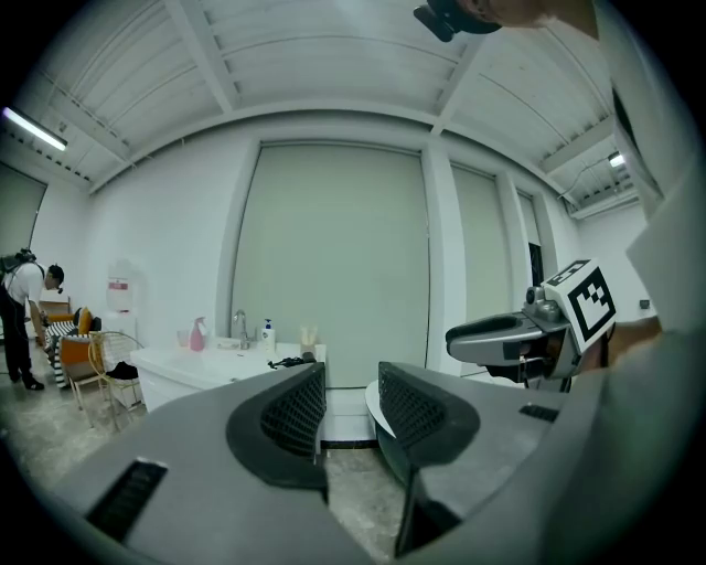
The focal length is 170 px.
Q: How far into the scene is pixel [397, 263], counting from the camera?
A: Maybe 1.296 metres.
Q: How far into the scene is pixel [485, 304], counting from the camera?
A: Maybe 1.306 metres.
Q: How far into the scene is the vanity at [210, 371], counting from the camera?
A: Maybe 0.778 metres.
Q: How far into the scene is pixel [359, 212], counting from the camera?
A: Maybe 1.295 metres.
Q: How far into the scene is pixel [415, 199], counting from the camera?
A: Maybe 1.372 metres.
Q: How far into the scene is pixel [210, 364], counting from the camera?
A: Maybe 0.787 metres.
